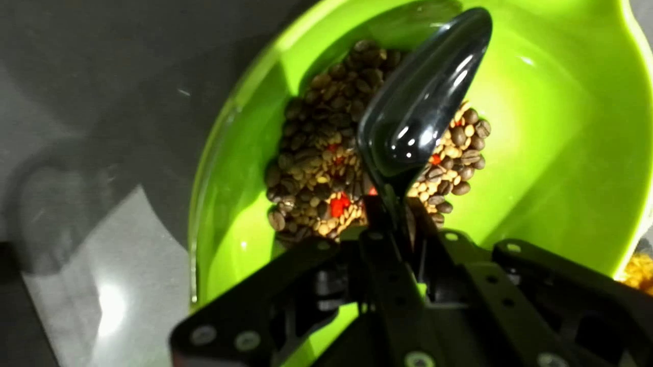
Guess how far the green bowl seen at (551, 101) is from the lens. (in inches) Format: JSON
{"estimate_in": 6.8}
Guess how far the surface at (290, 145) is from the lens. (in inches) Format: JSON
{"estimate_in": 7.3}
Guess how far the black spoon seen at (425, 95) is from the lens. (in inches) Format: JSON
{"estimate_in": 5.3}
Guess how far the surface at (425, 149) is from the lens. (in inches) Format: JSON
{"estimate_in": 5.7}
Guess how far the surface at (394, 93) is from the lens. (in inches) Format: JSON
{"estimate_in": 5.4}
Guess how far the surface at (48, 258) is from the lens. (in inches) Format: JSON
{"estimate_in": 7.1}
